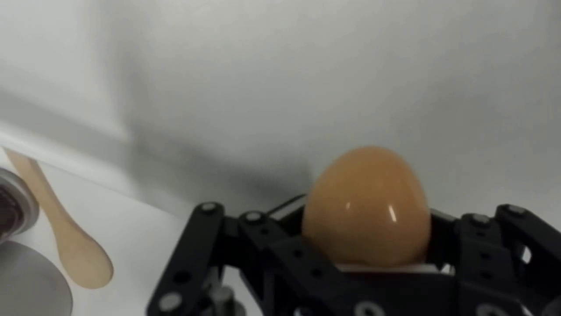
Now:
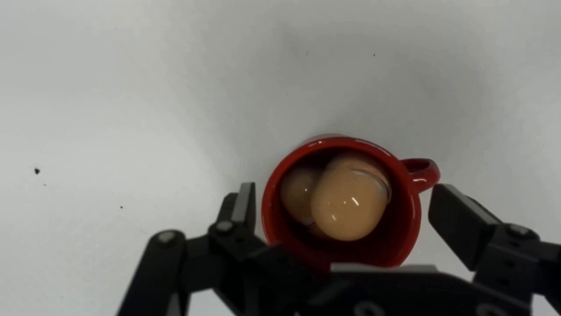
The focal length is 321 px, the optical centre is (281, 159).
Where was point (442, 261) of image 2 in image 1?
out of view
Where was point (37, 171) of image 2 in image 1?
out of view
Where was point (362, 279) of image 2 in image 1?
on the gripper
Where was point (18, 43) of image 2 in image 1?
out of view
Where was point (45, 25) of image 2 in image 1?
out of view
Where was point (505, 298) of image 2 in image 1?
on the gripper
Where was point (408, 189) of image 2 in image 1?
moved
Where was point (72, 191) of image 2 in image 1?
out of view
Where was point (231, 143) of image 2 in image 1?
out of view
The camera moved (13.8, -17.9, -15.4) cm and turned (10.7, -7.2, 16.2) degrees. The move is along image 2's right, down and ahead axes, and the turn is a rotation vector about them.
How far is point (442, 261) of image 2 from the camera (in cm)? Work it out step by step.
Match in image 1: out of view, so can't triangulate
Depth by eye ≈ 26.4 cm
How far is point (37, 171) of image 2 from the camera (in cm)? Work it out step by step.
Match in image 1: out of view, so can't triangulate
Depth by eye ≈ 29.6 cm
